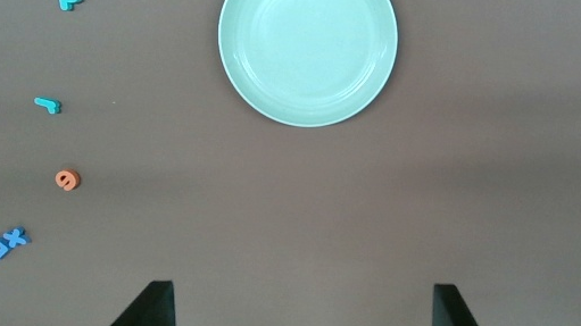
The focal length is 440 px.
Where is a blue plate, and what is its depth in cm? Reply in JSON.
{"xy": [307, 26], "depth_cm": 50.4}
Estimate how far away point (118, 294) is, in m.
0.615
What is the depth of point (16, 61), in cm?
52.1
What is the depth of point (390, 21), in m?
0.486
